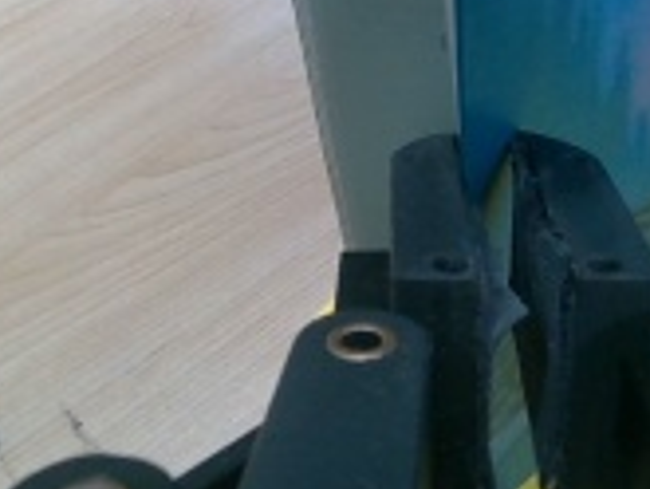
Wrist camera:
Q1. The point at x=17, y=337 to the point at x=124, y=329, how far (inches)? Leave out the unit.
A1. 1.3

Q2. I want to know how far the point at x=17, y=337 is from the camera. I need it in inches. Leave out the unit.
A2. 11.0

Q3. How far is the point at x=258, y=313 from where the picture was taken (inches)? Leave out the unit.
A3. 10.9

Q4. From where this photo was taken, how far away is the point at x=297, y=183 (inches)? Leave out the unit.
A4. 11.8

Q5. What's the distance between the point at x=17, y=419 and the point at x=317, y=289 (inches)? Leave out the unit.
A5. 3.8

Q6. Estimate how far from the lens the point at x=317, y=289 is. I need it in inches. Leave out the unit.
A6. 11.0

Q7. 6.4 in — is the point at x=17, y=419 closer than that to the camera?
A7. No

